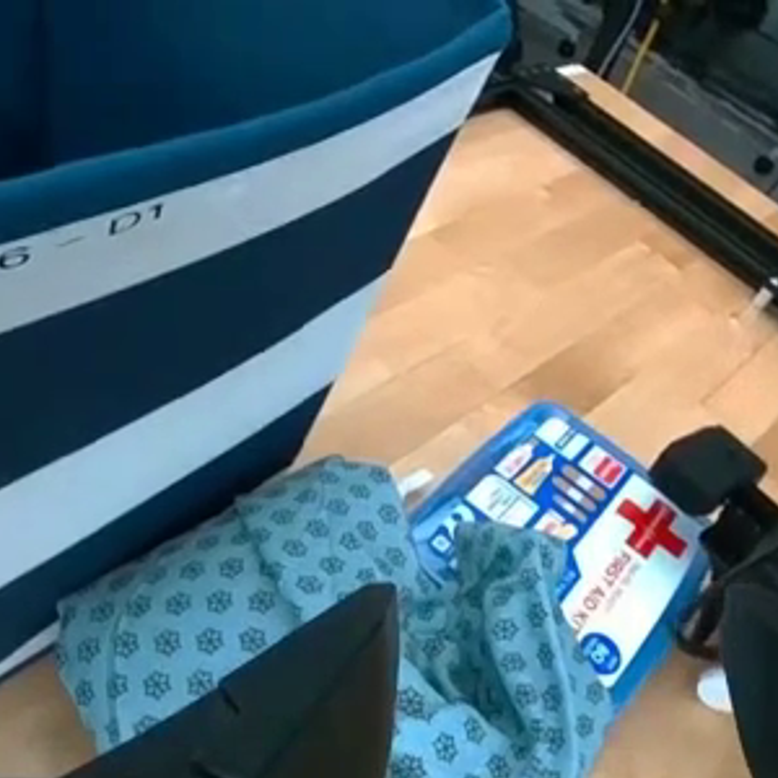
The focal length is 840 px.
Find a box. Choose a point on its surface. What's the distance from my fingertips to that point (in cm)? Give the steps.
Where the fingertips would meet: at (554, 623), depth ≈ 11.0 cm
Box: at (587, 543), depth ≈ 43.9 cm
Ahead = object depth - fingertip depth = 43.9 - 11.0 = 32.9 cm
Right of the fingertips ≈ 4.7 cm
Down from the fingertips ≈ 1.6 cm
Distance = sqrt(ahead^2 + right^2 + down^2) = sqrt(32.9^2 + 4.7^2 + 1.6^2) = 33.3 cm
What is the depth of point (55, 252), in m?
0.17
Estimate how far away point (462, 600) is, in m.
0.36
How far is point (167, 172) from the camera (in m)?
0.17
